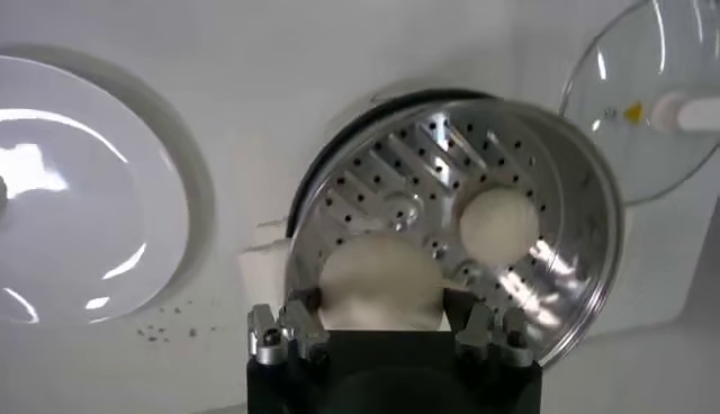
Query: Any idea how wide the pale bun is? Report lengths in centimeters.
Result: 7 cm
